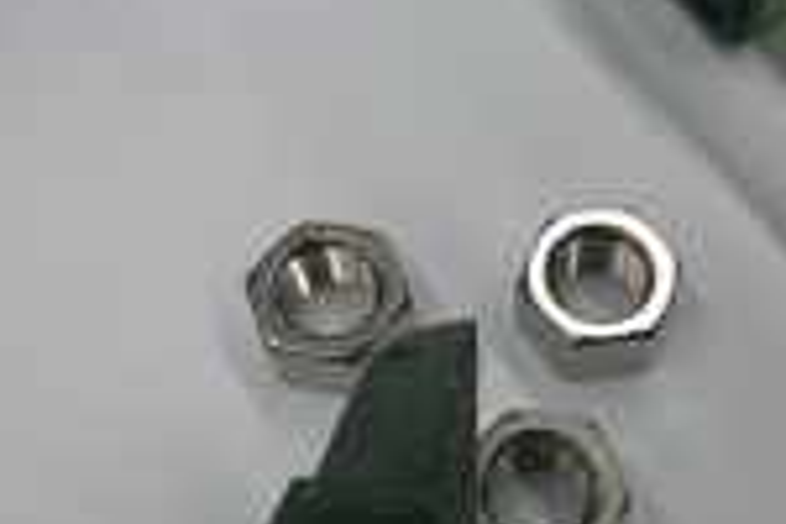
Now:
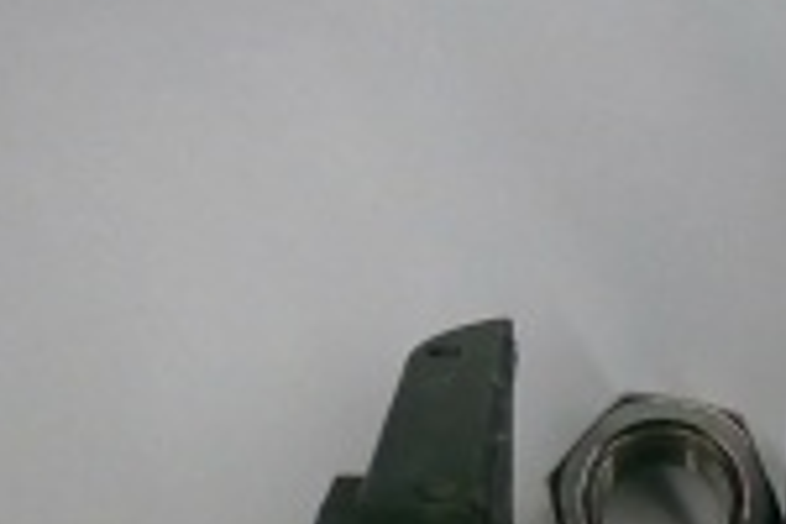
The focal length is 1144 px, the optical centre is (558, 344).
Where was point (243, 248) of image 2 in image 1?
[26, 157]
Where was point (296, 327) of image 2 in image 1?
[68, 211]
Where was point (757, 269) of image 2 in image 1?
[414, 156]
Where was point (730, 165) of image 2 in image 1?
[396, 87]
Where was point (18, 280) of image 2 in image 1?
out of view
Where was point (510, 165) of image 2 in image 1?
[233, 92]
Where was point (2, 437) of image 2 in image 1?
out of view
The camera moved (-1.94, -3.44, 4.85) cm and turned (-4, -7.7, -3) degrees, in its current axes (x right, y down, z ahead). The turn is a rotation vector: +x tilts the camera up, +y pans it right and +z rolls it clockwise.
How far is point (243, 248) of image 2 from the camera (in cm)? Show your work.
Same point in image 1: (26, 157)
Lens distortion: small
Without the rotation = (26, 157) rotated by (4, 7.7, 3) degrees = (209, 63)
Shift in y = 63 - 248 = -185 px
Pixels from centre = 63 - 344 = -281 px
Depth = (focal length * move down - pixels from centre * move ahead) / shift = (1144 * (-3.44) - (-281) * 4.85) / (-185) = (-3935.36 - (-1362.85)) / (-185) = -2572.51 / (-185) = 13.9 cm
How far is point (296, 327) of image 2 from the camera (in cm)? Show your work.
Same point in image 1: (68, 211)
Lens distortion: small
Without the rotation = (68, 211) rotated by (4, 7.7, 3) degrees = (246, 116)
Shift in y = 116 - 327 = -211 px
Pixels from centre = 116 - 344 = -228 px
Depth = (focal length * move down - pixels from centre * move ahead) / shift = (1144 * (-3.44) - (-228) * 4.85) / (-211) = (-3935.36 - (-1105.8)) / (-211) = -2829.56 / (-211) = 13.4 cm
